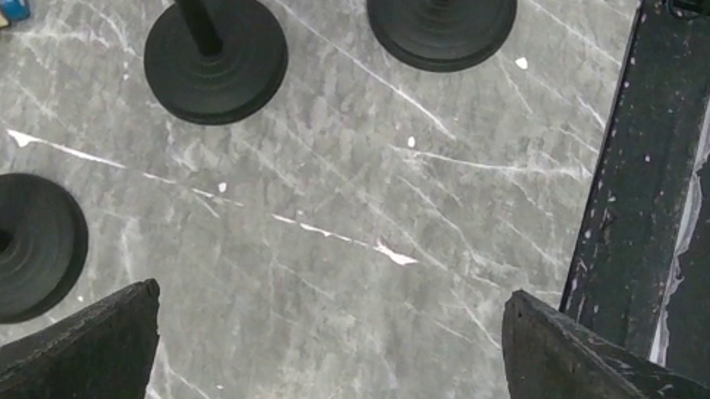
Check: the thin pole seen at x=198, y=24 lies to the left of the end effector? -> Yes
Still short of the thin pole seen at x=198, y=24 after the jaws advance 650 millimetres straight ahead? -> No
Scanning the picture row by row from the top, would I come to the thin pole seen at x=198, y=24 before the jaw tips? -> Yes
